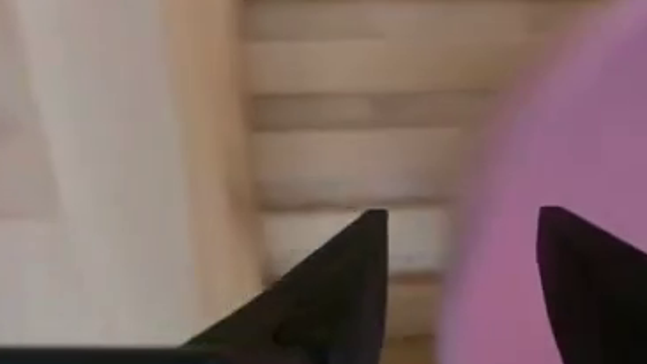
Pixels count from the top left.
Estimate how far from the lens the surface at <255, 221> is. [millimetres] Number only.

187

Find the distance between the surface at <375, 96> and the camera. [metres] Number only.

0.169

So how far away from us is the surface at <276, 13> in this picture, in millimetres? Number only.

160

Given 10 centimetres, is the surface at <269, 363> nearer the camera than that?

Yes

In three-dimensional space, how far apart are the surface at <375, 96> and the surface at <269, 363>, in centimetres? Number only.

13.2

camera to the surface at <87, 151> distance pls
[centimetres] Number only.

18.1

